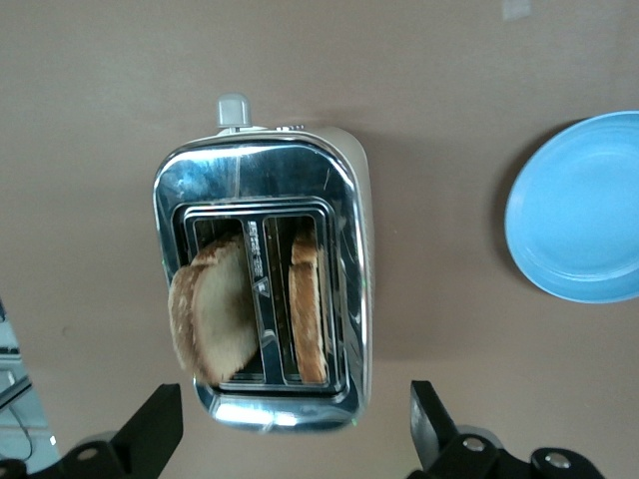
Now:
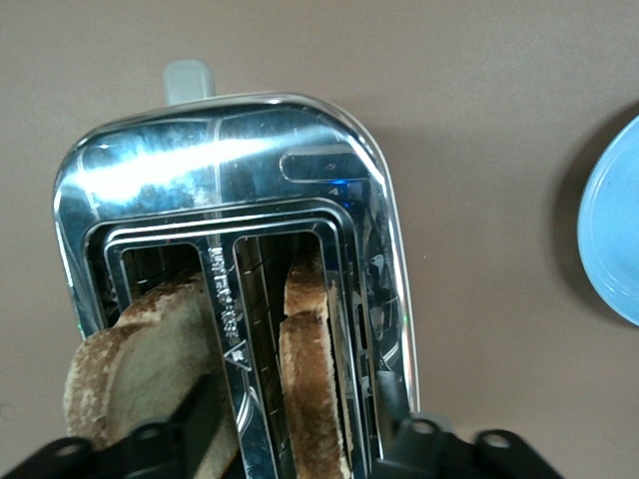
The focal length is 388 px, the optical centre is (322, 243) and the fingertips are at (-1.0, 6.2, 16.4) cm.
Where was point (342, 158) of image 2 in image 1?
[329, 173]
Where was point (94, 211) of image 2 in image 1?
[179, 195]
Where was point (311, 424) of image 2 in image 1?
[304, 320]
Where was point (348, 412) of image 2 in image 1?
[327, 323]
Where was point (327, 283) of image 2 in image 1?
[318, 246]
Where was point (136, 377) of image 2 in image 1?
[206, 294]
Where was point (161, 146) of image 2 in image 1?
[223, 160]
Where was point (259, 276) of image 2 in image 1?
[275, 241]
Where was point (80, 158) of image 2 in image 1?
[173, 163]
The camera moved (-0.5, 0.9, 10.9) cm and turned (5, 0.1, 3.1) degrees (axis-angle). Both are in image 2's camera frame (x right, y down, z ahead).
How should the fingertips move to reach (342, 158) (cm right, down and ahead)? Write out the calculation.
In image 1: (329, 173)
Lens distortion: small
With the camera's turn undone = (329, 173) rotated by (-5, -0.1, -3.1) degrees = (325, 207)
Parallax in y = 207 - 158 = 49 px
Pixels from centre = 207 - 243 = -36 px
Depth = (focal length × move down - pixels from centre × move ahead) / parallax = (388 × 0.9 - (-36) × 10.9) / 49 = (349.2 - (-392.4)) / 49 = 741.6 / 49 = 15.1 cm
Right of the camera = (x - centre x) × depth / focal length = (342 - 322) × 15.1 / 388 = 0.8 cm
Down from the camera = (y - centre y) × depth / focal length = (158 - 243) × 15.1 / 388 = -3.3 cm
Offset = (right, down, depth) - fingertips = (0.8, -3.3, 15.1) - (-1.0, 6.2, 16.4) = (1.8, -9.5, -1.3) cm
Is that point where the fingertips would close? no
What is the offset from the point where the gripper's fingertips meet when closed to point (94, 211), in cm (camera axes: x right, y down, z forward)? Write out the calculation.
In image 1: (179, 195)
Lens distortion: small
With the camera's turn undone = (179, 195) rotated by (-5, -0.1, -3.1) degrees = (178, 237)
Parallax in x = 178 - 94 = 84 px
Pixels from centre = 178 - 322 = -144 px
Depth = (focal length × move right - pixels from centre × move ahead) / parallax = (388 × (-0.5) - (-144) × 10.9) / 84 = (-194 - (-1569.6)) / 84 = 1375.6 / 84 = 16.4 cm
Right of the camera = (x - centre x) × depth / focal length = (94 - 322) × 16.4 / 388 = -9.6 cm
Down from the camera = (y - centre y) × depth / focal length = (211 - 243) × 16.4 / 388 = -1.4 cm
Offset = (right, down, depth) - fingertips = (-9.6, -1.4, 16.4) - (-1.0, 6.2, 16.4) = (-8.6, -7.6, 0.0) cm
Is that point where the fingertips would close? no
